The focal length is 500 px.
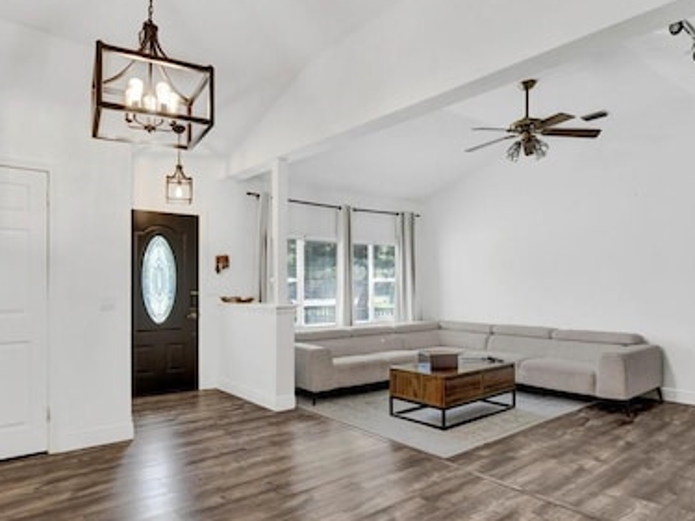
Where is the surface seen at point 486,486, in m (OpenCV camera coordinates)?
(0.89, 1.48, 3.17)

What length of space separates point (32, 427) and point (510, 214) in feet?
21.3

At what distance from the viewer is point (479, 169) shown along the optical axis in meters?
7.89

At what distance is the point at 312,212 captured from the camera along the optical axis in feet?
24.1

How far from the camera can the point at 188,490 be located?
119 inches

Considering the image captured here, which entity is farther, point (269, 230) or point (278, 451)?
point (269, 230)

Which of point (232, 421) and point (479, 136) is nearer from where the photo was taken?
point (232, 421)

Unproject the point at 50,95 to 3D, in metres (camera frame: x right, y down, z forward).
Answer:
(-2.33, -1.28, 3.86)

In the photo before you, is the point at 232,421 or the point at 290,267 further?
the point at 290,267

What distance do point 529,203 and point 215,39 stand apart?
4867 mm

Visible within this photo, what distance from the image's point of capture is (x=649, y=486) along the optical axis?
10.7 ft

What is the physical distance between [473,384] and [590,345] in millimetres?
2184

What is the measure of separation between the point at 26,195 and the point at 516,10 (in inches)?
143

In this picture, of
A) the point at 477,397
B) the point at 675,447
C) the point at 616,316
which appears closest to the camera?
the point at 675,447

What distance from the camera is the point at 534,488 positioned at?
3168 millimetres

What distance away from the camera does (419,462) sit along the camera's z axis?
359 centimetres

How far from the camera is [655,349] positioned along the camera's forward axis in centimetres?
567

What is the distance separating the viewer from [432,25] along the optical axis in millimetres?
3638

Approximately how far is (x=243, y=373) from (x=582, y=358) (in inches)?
161

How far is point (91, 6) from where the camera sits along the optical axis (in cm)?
361

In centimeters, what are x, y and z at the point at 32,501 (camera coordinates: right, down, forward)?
(-193, 148, 283)

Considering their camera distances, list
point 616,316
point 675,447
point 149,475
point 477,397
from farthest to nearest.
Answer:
point 616,316 → point 477,397 → point 675,447 → point 149,475

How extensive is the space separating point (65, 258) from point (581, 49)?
3.83 meters
